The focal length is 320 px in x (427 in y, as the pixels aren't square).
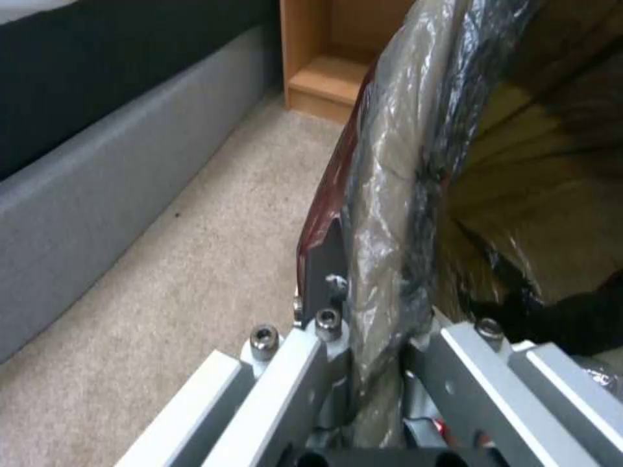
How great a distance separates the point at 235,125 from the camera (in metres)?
0.871

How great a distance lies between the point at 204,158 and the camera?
0.777 metres

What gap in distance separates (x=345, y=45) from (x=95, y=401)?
0.991 meters

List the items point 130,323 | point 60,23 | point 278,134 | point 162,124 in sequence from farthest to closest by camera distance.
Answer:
point 278,134 → point 162,124 → point 130,323 → point 60,23

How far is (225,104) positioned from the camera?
80.1cm

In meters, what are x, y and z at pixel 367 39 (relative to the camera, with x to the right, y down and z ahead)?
(0.180, -0.484, 1.025)

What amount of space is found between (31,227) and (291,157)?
0.520 metres

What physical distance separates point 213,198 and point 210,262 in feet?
0.508

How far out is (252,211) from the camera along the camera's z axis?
27.41 inches

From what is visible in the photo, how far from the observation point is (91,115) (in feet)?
1.666

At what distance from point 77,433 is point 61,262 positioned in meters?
0.207

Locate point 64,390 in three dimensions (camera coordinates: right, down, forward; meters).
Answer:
(-0.367, 0.167, 0.470)

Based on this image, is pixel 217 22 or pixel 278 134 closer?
pixel 217 22

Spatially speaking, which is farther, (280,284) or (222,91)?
(222,91)

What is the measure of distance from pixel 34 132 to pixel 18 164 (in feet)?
0.130

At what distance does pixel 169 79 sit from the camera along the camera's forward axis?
2.040 ft

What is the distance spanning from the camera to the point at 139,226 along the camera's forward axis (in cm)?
64.0

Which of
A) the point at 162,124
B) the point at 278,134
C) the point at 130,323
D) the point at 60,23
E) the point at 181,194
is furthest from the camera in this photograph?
the point at 278,134

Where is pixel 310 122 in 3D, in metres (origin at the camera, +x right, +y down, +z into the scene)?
(-0.003, -0.249, 0.909)

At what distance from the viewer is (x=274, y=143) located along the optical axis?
851mm

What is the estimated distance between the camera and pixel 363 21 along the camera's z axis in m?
1.004

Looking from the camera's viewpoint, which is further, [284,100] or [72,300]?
[284,100]

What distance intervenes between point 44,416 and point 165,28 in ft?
1.658
